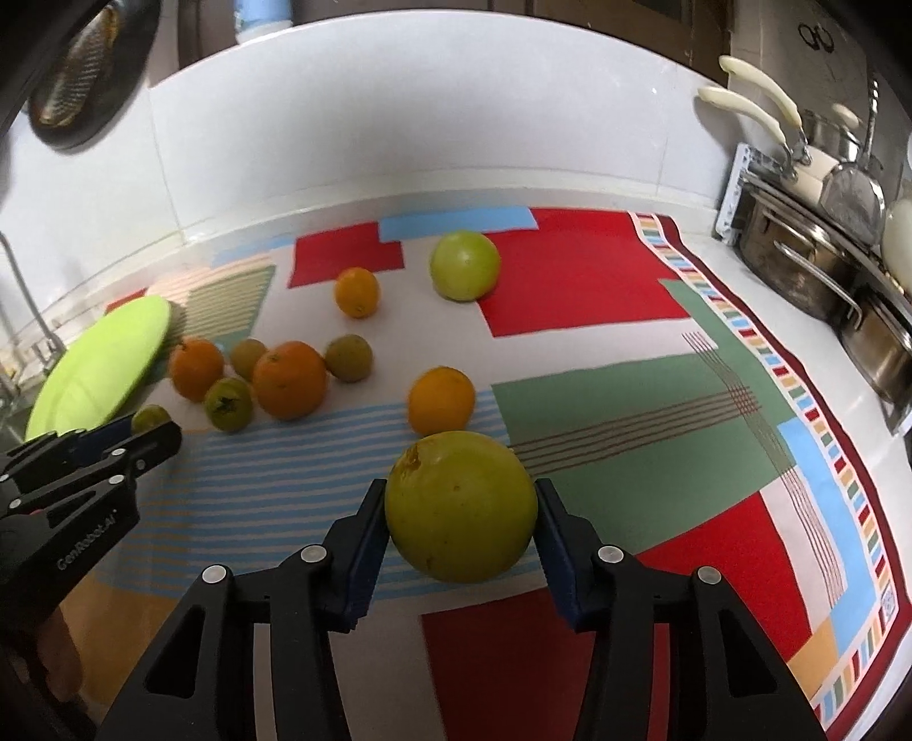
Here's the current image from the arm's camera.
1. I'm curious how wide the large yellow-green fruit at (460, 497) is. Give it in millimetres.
43 mm
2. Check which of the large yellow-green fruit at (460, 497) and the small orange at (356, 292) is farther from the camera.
The small orange
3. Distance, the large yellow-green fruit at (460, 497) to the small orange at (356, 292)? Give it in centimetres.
17.6 cm
